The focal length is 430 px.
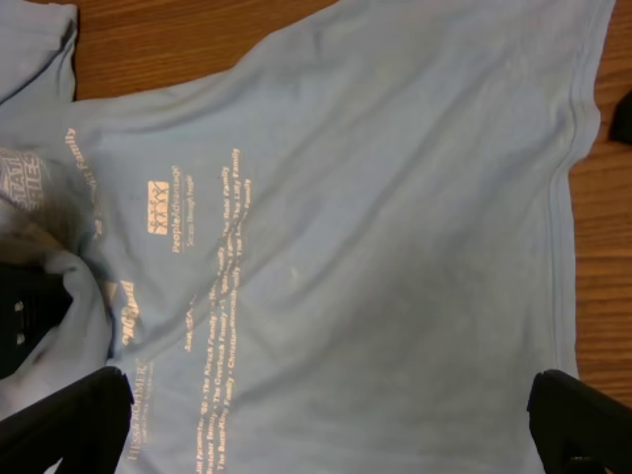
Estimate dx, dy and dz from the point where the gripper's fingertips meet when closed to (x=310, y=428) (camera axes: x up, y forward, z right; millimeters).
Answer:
(-103, 212, -7)

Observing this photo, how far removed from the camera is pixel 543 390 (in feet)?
0.292

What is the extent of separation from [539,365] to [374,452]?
12.7 centimetres

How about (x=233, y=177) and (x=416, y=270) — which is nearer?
(x=416, y=270)

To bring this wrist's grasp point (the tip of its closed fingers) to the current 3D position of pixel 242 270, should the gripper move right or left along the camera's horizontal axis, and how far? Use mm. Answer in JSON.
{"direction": "left", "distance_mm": 56}

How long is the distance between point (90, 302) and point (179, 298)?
0.211ft

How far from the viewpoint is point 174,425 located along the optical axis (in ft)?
1.073

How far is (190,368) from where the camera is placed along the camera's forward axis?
1.065 ft

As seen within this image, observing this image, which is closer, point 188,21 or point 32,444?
point 32,444

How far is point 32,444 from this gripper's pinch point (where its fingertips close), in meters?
0.054

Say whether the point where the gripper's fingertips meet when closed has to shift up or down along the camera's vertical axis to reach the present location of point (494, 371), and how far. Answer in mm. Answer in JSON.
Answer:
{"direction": "down", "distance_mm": 56}

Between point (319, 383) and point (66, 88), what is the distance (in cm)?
30.4

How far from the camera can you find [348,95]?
303mm

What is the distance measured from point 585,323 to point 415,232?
0.125 m

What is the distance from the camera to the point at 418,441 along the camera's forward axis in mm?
293

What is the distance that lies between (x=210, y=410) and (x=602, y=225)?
304 millimetres

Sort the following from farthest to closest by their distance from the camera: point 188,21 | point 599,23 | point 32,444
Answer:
1. point 188,21
2. point 599,23
3. point 32,444

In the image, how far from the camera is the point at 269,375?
313 mm

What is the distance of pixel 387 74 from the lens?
0.977 ft

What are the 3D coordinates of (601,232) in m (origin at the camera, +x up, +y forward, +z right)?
(0.003, 0.271, 0.187)

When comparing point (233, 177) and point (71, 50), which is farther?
point (71, 50)

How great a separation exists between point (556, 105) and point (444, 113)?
0.238ft

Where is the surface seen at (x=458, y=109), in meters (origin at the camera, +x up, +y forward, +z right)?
(0.087, 0.289, 0.098)

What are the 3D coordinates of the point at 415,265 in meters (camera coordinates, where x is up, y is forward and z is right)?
(-0.020, 0.294, 0.069)

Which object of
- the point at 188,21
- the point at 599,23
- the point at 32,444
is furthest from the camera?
the point at 188,21

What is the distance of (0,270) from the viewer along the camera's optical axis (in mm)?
251

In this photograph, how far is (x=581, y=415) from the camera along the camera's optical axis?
0.246ft
